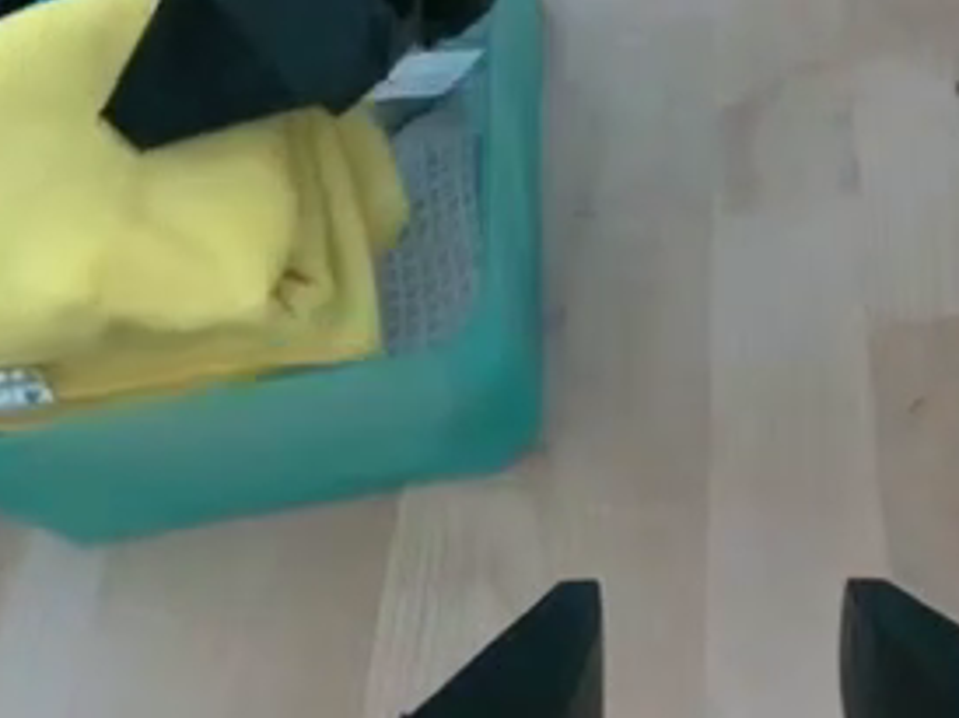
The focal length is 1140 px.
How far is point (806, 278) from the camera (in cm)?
34.3
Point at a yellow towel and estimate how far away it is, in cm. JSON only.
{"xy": [1, 243], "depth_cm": 28.2}
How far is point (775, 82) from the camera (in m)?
0.392
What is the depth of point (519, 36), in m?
0.393
